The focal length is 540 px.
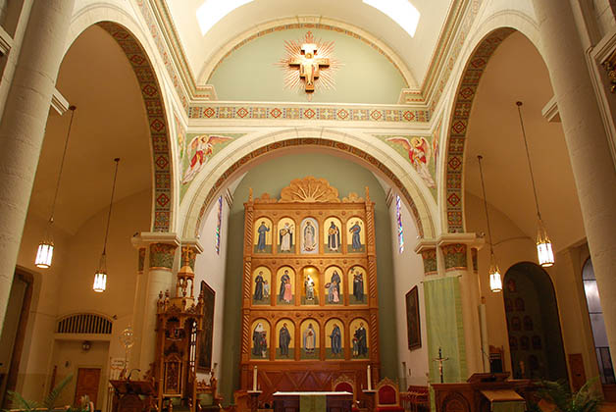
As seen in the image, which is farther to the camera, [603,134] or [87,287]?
[87,287]

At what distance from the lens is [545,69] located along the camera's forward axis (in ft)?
29.5

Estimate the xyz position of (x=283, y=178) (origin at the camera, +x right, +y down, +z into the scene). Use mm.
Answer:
(-834, -970, 18562)

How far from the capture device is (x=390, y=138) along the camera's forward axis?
11422 millimetres

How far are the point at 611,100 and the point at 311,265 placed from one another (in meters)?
13.3

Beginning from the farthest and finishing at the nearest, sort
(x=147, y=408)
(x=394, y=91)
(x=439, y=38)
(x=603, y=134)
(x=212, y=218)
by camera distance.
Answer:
(x=212, y=218), (x=394, y=91), (x=439, y=38), (x=147, y=408), (x=603, y=134)

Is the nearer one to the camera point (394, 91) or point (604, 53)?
point (604, 53)

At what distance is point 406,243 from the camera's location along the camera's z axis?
15.2m

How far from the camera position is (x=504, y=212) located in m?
13.6

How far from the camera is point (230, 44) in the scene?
12.4 metres

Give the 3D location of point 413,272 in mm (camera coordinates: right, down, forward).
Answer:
(2831, 1778, 14367)

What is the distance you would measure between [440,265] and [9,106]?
26.0ft

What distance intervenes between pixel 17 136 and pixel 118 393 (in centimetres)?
517

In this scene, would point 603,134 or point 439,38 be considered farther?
point 439,38

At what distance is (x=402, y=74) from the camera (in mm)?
12359

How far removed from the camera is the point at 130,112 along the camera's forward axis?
35.2ft

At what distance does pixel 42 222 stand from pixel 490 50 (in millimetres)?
9811

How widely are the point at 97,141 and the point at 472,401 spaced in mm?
8746

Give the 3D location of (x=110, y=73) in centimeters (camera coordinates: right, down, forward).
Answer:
(-347, -233, 939)

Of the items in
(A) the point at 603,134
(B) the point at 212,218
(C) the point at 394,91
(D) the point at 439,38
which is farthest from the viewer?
(B) the point at 212,218

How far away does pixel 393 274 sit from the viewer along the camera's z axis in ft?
57.6

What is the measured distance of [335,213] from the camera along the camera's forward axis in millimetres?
17781

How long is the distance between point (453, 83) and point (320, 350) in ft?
32.1
